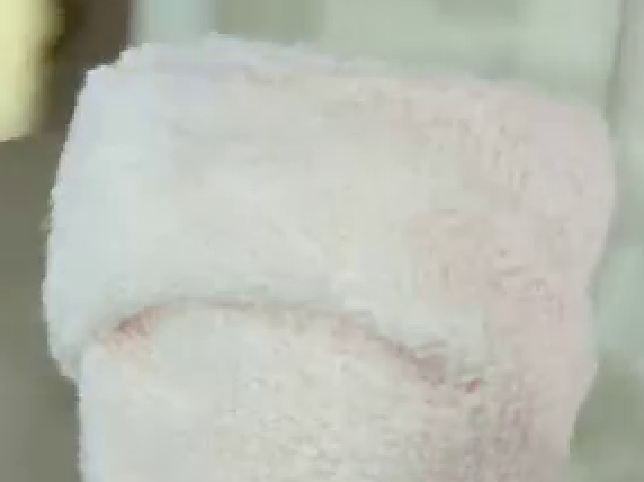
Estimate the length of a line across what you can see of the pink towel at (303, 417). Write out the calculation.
True size ≈ 5.7 cm
Opposite edges: (76, 391), (568, 449)
Size in the image = √((568 − 76)² + (449 − 391)²) = 495 px
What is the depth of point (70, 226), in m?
0.090
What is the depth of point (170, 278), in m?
0.084
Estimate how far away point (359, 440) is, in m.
0.082
